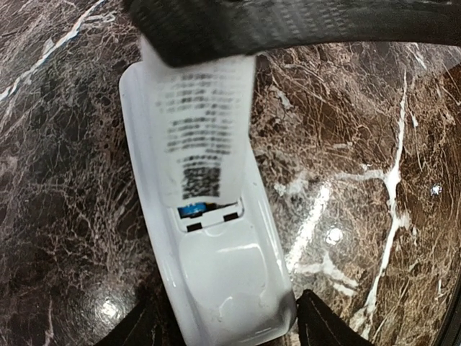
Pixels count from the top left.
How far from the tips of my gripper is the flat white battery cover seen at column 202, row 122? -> 8 centimetres
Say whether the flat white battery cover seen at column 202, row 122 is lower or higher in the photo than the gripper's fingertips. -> higher
